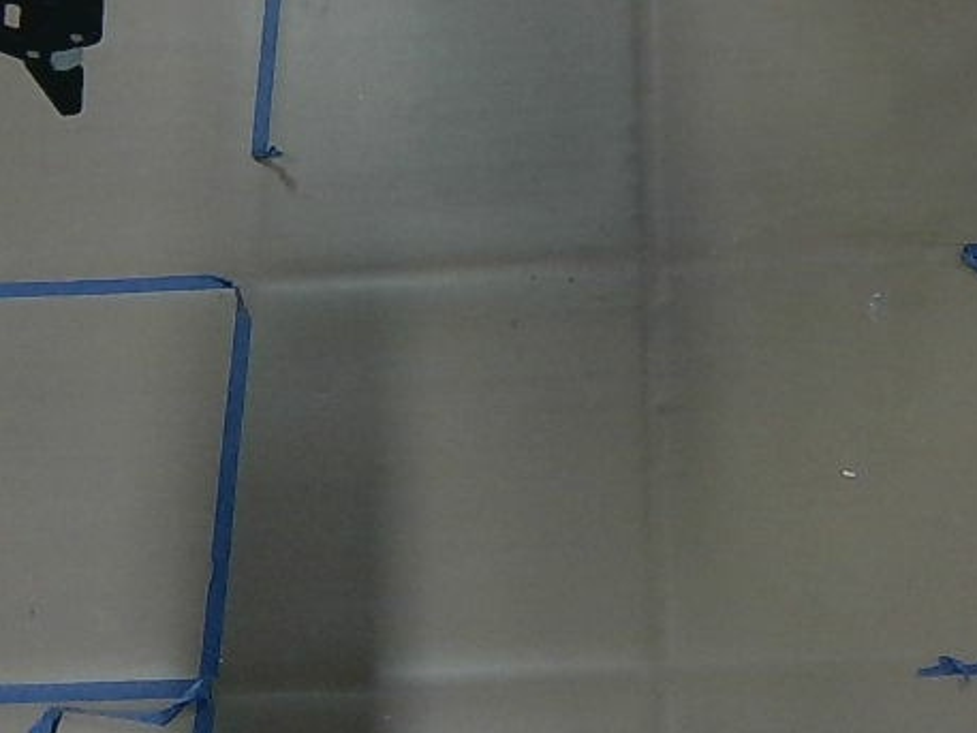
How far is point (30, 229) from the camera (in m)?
0.91
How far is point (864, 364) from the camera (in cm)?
85.3
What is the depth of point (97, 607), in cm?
81.8
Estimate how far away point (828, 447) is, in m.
0.83
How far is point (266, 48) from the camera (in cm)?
96.1
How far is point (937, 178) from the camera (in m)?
0.90
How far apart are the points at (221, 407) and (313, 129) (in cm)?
18.8
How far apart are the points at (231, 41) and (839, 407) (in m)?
0.46
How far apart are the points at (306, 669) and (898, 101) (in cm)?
48.0
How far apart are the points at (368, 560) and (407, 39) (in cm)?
33.9
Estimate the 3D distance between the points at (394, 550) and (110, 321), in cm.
22.8
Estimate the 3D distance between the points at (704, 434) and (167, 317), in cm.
32.8
